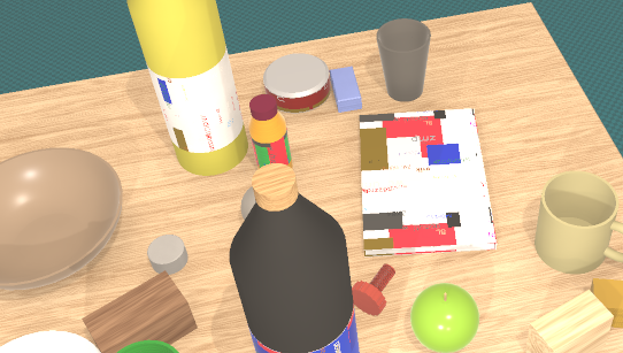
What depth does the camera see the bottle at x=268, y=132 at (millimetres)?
Looks like 932 mm.
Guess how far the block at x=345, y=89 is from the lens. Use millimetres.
1050 mm, roughly.
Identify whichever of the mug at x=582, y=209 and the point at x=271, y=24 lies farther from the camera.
The point at x=271, y=24, I'd say.
